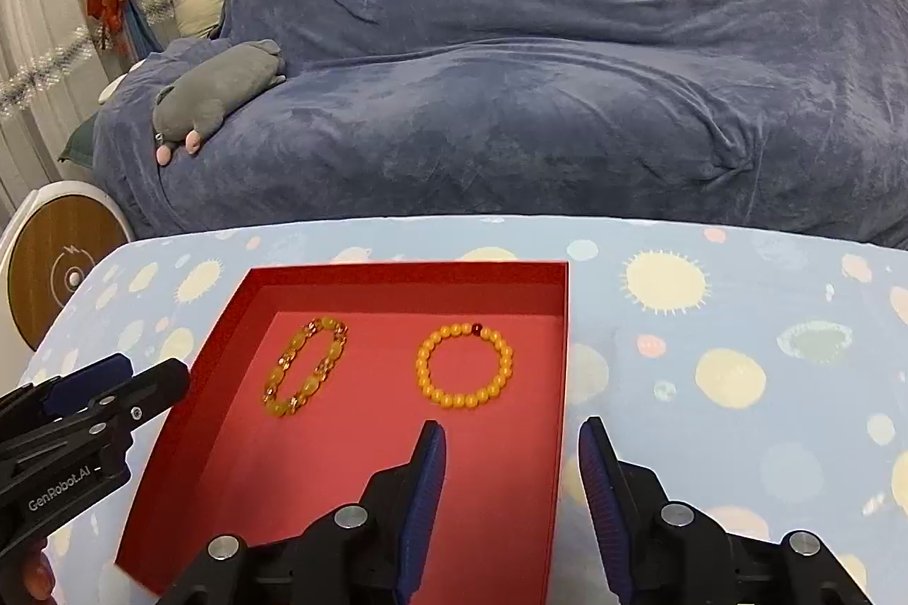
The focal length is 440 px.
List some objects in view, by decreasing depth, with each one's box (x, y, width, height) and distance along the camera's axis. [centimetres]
- gray plush toy: [152, 39, 134, 127]; 76.6 cm
- gold bangle: [415, 323, 99, 86]; 28.2 cm
- gold bangle: [262, 317, 85, 100]; 26.1 cm

